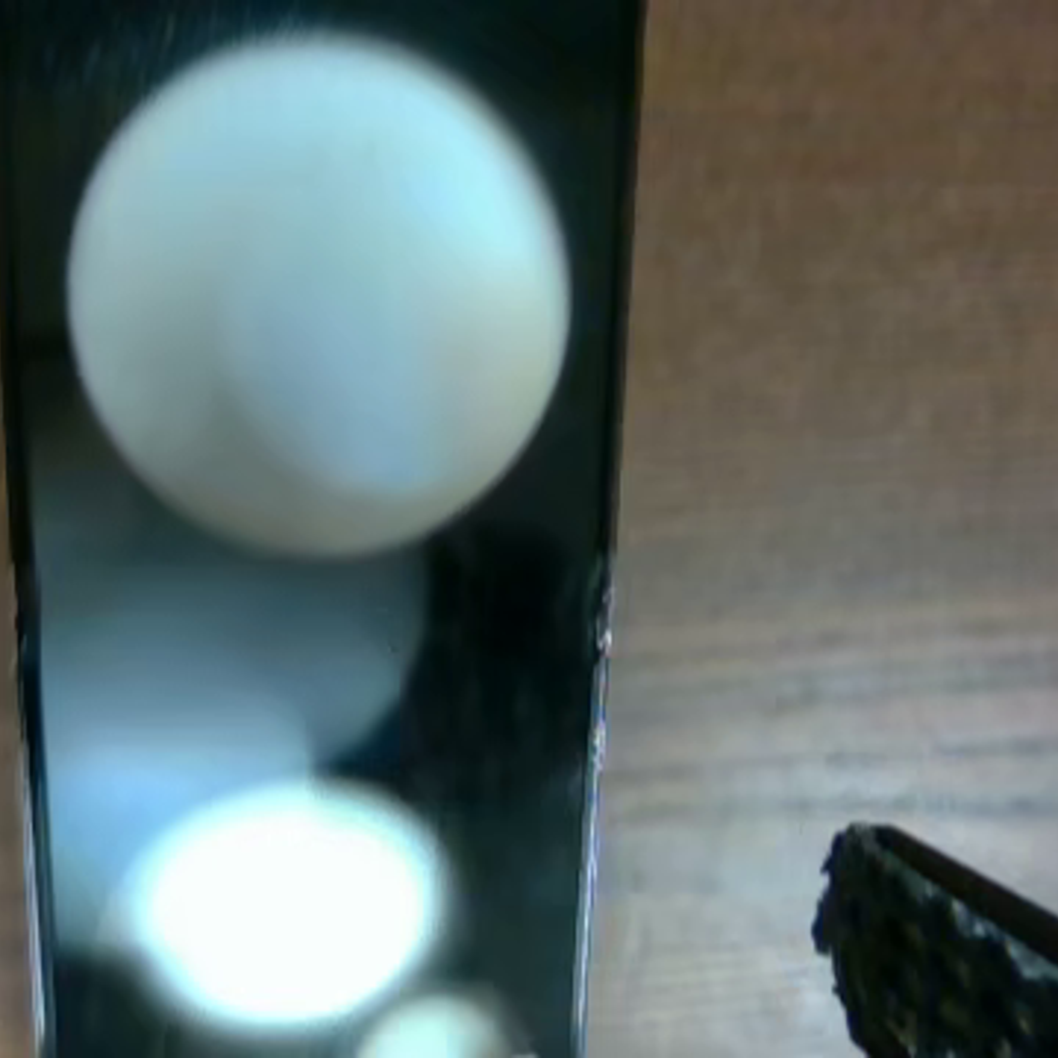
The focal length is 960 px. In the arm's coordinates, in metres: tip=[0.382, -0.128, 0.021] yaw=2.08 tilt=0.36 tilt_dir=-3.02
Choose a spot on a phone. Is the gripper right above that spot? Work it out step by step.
Phone: at (421, 648)
Going straight down, the gripper lands at: (363, 762)
Error right in the picture ≈ 0.007 m
Error up in the picture ≈ 0.015 m
Picture right, in the arm's axes = (cos(yaw), sin(yaw)) = (cos(2.08), sin(2.08)) = (-0.487, 0.873)
Picture up, in the arm's axes = (-sin(yaw), cos(yaw)) = (-0.873, -0.487)
Move = error right × picture right + error up × picture up = 0.007 × (-0.487, 0.873) + 0.015 × (-0.873, -0.487) = (-0.017, -0.001) m
Goal = tip + move = (0.382, -0.128) + (-0.017, -0.001) = (0.365, -0.129) m
Length of the move = √((-0.017)² + (-0.001)²) = 0.017 m
Lined up (within 0.02 m)? 0.017 < 0.02, so yes
